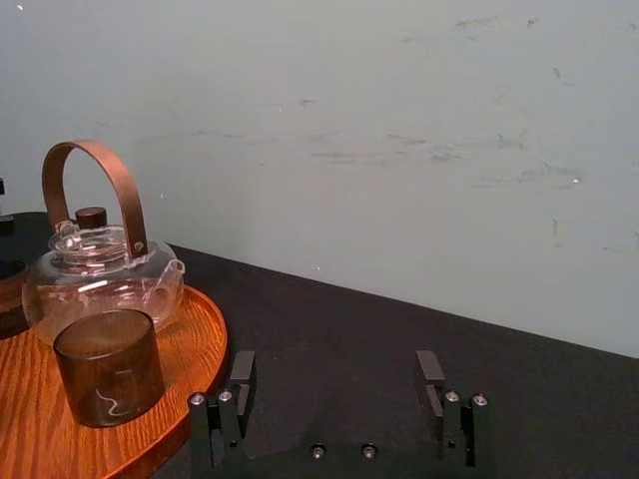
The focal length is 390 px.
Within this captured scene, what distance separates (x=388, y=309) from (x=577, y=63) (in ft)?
0.952

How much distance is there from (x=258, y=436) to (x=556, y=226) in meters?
0.318

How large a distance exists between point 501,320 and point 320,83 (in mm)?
326

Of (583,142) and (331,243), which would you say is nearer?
(583,142)

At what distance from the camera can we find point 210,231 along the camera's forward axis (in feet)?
1.973

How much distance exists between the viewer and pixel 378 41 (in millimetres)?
392

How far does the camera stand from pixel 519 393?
1.043ft

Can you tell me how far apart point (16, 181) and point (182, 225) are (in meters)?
0.540

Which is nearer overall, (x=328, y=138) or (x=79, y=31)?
(x=328, y=138)

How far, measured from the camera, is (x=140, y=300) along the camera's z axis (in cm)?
35.4

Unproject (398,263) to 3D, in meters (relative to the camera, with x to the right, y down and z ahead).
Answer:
(0.089, 0.021, 0.457)

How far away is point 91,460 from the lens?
0.837ft

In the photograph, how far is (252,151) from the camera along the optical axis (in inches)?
20.28

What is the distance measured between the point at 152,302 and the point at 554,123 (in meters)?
0.391

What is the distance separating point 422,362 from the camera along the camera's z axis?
6.61 inches

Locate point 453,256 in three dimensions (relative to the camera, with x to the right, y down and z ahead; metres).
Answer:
(0.142, 0.012, 0.422)

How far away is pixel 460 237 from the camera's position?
1.352 feet

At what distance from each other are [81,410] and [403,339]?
0.278m

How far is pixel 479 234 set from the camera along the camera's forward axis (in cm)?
40.1

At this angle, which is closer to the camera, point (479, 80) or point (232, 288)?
point (479, 80)

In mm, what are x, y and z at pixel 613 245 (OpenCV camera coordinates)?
(260, 0, 347)

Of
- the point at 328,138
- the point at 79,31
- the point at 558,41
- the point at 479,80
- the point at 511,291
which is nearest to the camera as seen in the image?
the point at 558,41

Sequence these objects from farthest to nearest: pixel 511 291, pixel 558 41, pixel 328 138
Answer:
1. pixel 328 138
2. pixel 511 291
3. pixel 558 41
